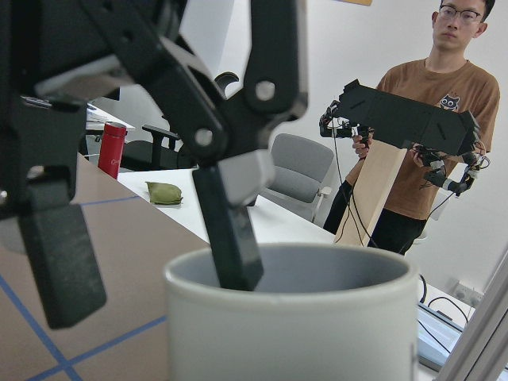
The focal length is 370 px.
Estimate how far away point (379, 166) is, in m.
1.206
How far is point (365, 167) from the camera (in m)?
1.230
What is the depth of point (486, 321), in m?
0.501
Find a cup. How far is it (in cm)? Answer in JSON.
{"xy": [329, 313], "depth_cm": 9.0}
